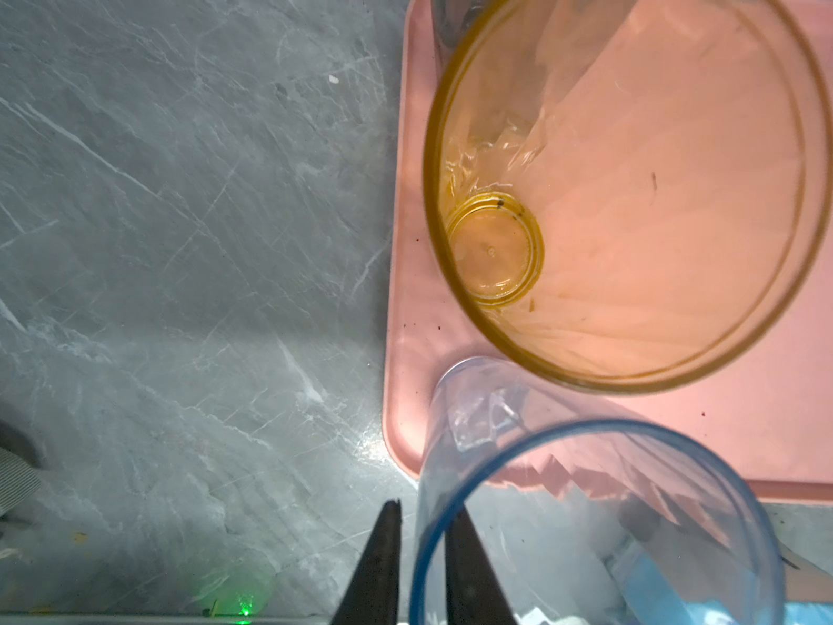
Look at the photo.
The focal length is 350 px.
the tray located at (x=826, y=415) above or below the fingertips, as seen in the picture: above
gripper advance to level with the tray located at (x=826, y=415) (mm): 111
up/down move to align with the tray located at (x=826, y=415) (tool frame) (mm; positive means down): 64
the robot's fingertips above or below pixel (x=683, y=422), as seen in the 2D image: below
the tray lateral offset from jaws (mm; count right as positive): 257
